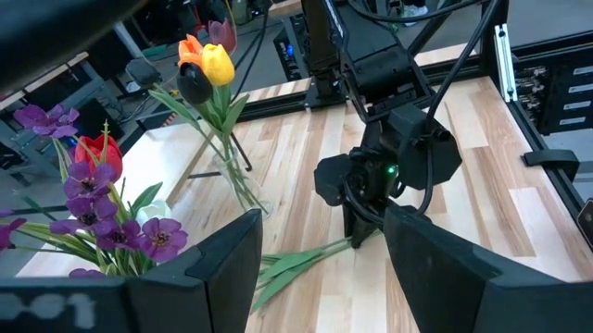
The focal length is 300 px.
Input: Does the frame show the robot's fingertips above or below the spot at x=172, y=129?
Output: below
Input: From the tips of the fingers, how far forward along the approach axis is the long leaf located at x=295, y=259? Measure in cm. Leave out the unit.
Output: 28.9
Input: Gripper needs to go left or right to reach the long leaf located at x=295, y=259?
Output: left
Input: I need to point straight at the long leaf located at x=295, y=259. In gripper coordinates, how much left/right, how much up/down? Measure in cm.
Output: left: 1.6 and down: 23.2
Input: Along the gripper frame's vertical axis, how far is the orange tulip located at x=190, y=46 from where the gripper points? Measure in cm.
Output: up: 7.1
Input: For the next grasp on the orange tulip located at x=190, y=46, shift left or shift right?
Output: left
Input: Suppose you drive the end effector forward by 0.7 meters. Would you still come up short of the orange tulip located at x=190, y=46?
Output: no
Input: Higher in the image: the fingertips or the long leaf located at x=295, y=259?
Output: the fingertips
